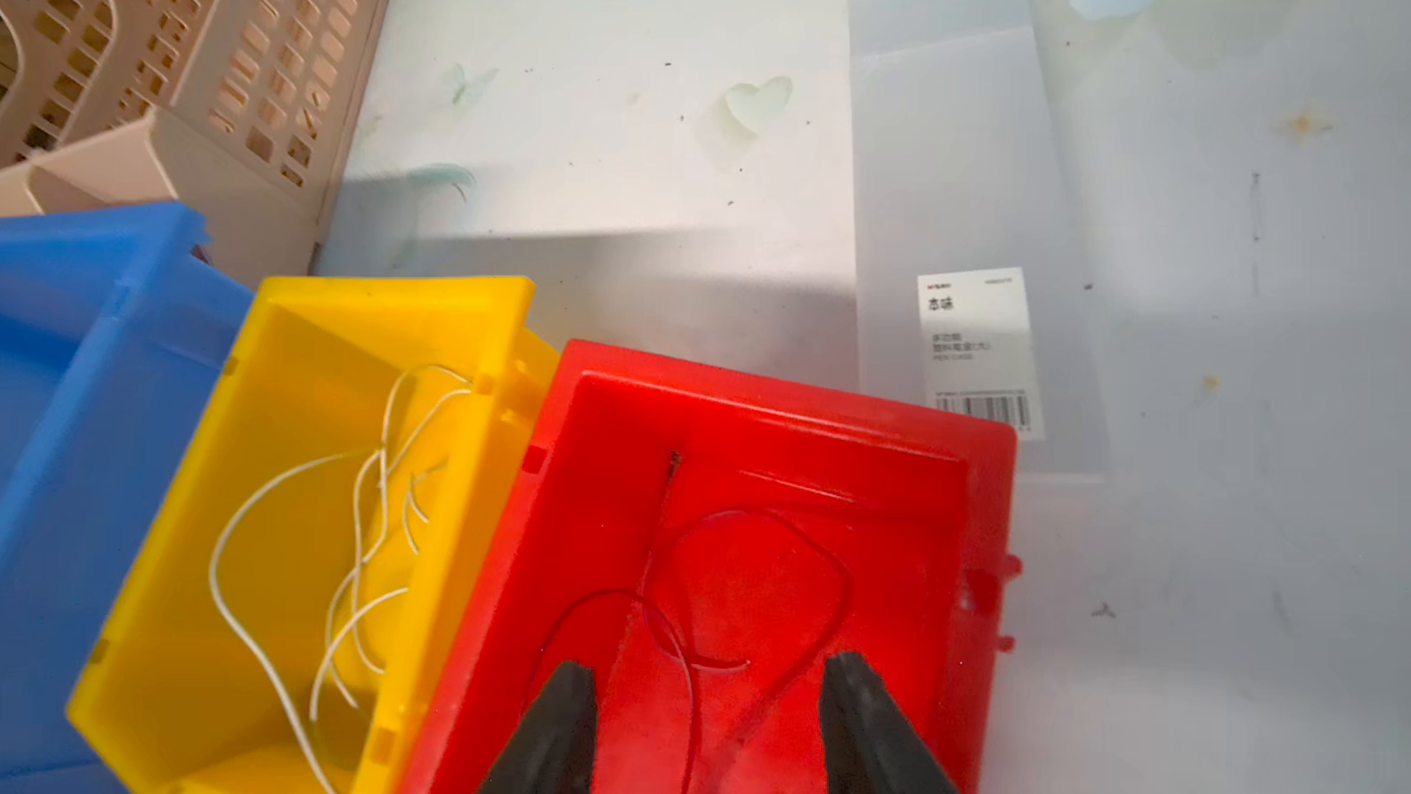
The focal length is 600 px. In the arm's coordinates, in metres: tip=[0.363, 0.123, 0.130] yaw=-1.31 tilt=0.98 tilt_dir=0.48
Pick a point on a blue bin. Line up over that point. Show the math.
Blue bin: pixel (17, 404)
Where the gripper would land: (805, 679)
Error right in the image ~ -0.335 m
Error up in the image ~ 0.099 m
Image right, in the arm's axes = (cos(yaw), sin(yaw)) = (cos(-1.31), sin(-1.31)) = (0.258, -0.966)
Image up, in the arm's axes = (-sin(yaw), cos(yaw)) = (0.966, 0.258)
Move = error right * image right + error up * image up = -0.335 * (0.258, -0.966) + 0.099 * (0.966, 0.258) = (0.009, 0.349) m
Target = tip + move = (0.363, 0.123) + (0.009, 0.349) = (0.372, 0.472) m
Length of the move = sqrt(0.009**2 + 0.349**2) = 0.349 m
Already lined up (within 0.02 m)? 0.349 >= 0.02, so no
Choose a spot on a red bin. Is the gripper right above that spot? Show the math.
Red bin: pixel (741, 527)
Where the gripper would land: (805, 679)
Error right in the image ~ -0.019 m
Error up in the image ~ 0.045 m
Image right, in the arm's axes = (cos(yaw), sin(yaw)) = (cos(-1.31), sin(-1.31)) = (0.258, -0.966)
Image up, in the arm's axes = (-sin(yaw), cos(yaw)) = (0.966, 0.258)
Move = error right * image right + error up * image up = -0.019 * (0.258, -0.966) + 0.045 * (0.966, 0.258) = (0.039, 0.030) m
Target = tip + move = (0.363, 0.123) + (0.039, 0.030) = (0.402, 0.153) m
Length of the move = sqrt(0.039**2 + 0.030**2) = 0.049 m
Lined up (within 0.02 m)? 0.049 >= 0.02, so no
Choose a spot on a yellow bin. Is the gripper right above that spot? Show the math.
Yellow bin: pixel (177, 708)
Where the gripper would land: (805, 679)
Error right in the image ~ -0.200 m
Error up in the image ~ -0.010 m
Image right, in the arm's axes = (cos(yaw), sin(yaw)) = (cos(-1.31), sin(-1.31)) = (0.258, -0.966)
Image up, in the arm's axes = (-sin(yaw), cos(yaw)) = (0.966, 0.258)
Move = error right * image right + error up * image up = -0.200 * (0.258, -0.966) + (-0.010) * (0.966, 0.258) = (-0.061, 0.191) m
Target = tip + move = (0.363, 0.123) + (-0.061, 0.191) = (0.302, 0.314) m
Length of the move = sqrt((-0.061)**2 + 0.191**2) = 0.201 m
Lined up (within 0.02 m)? 0.201 >= 0.02, so no
